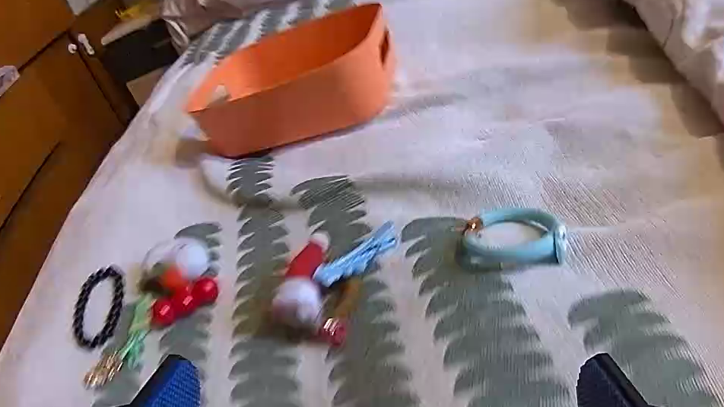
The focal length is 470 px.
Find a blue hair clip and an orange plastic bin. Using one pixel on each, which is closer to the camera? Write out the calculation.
Blue hair clip: pixel (384, 238), depth ≈ 28.5 cm
Orange plastic bin: pixel (316, 77), depth ≈ 36.1 cm
Depths: 28.5 < 36.1
Closer: blue hair clip
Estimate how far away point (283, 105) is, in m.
0.39
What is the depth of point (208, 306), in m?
0.32
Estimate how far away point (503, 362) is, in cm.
20.7
